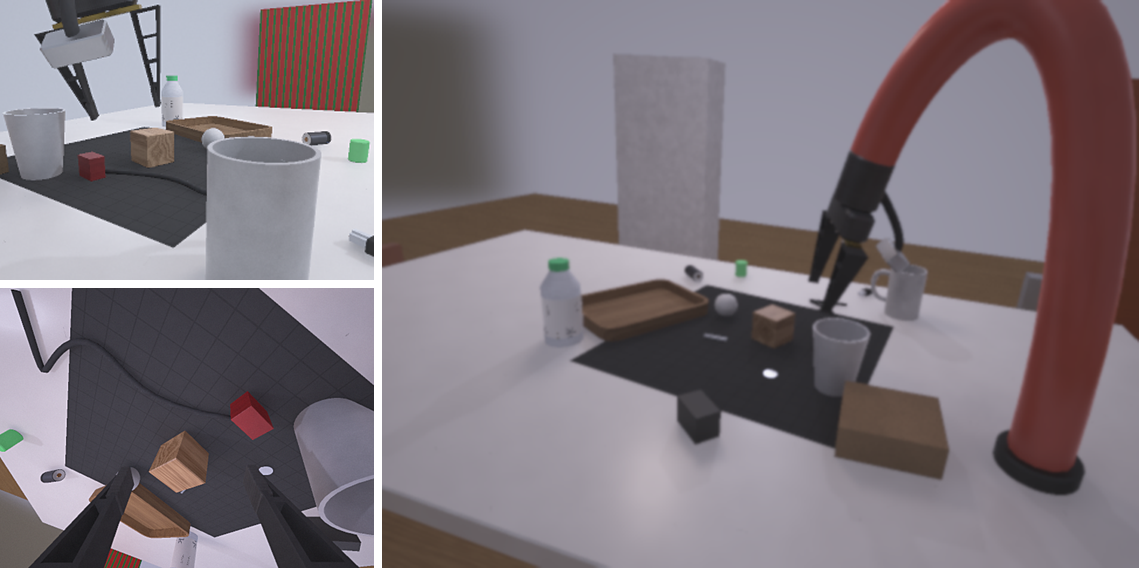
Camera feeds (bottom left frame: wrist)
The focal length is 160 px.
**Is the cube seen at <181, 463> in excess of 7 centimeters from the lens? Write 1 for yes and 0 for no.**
1

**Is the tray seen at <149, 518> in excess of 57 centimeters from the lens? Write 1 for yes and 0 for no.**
0

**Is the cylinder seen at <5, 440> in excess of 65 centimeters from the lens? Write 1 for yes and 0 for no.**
0

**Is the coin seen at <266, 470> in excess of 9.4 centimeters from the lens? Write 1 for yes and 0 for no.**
1

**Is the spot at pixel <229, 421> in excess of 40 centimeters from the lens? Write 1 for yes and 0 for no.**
0

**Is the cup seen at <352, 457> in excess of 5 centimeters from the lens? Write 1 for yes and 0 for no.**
1

